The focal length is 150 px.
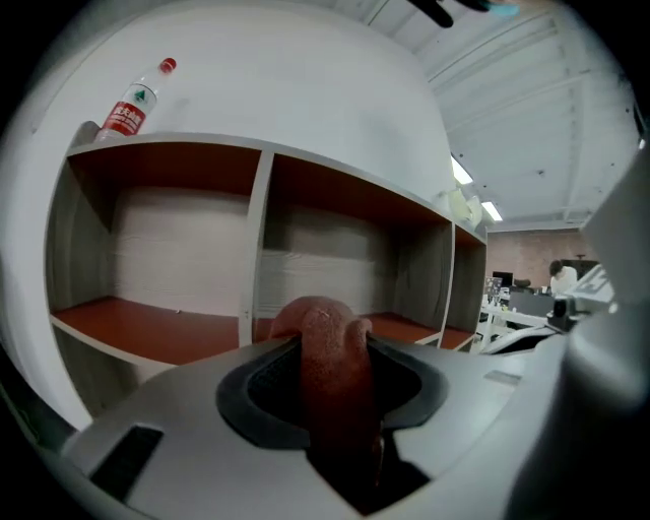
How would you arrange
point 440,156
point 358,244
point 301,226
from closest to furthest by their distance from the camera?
point 301,226, point 358,244, point 440,156

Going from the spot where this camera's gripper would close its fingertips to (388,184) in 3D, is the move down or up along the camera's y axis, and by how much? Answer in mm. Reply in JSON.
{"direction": "up", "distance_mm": 144}

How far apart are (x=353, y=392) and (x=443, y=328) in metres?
0.264

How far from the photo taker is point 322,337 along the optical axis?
0.274 feet

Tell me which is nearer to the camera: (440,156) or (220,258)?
(220,258)

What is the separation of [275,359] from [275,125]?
1.163 feet

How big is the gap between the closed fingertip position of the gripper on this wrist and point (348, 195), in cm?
17.2

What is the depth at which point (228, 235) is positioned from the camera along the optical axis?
22.0 centimetres

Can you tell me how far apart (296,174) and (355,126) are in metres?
0.284

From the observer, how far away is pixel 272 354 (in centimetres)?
6.4

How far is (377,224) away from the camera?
32.7 cm

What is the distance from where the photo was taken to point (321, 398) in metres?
0.067

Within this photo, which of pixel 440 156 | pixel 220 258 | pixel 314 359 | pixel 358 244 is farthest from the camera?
pixel 440 156

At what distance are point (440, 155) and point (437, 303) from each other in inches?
22.51

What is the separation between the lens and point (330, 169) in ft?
0.471

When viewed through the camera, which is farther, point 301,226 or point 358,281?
point 358,281

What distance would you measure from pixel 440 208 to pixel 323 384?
0.916 ft

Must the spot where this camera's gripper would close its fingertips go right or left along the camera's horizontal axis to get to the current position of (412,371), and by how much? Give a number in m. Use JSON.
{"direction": "right", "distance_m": 0.027}

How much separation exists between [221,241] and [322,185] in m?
0.177

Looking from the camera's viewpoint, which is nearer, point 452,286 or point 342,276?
point 342,276

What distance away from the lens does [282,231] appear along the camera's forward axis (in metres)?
0.254

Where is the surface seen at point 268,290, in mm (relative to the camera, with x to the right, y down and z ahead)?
(-97, 54, 246)

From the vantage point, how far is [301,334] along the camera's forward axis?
9.2 cm

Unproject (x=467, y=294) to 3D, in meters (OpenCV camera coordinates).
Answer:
(0.429, 0.107, 0.363)

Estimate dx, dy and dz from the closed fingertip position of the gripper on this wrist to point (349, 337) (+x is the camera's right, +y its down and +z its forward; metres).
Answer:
(0.006, -0.006, -0.025)

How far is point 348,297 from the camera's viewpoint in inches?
11.95

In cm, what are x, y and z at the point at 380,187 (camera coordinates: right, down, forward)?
(6.4, -8.6, 16.8)
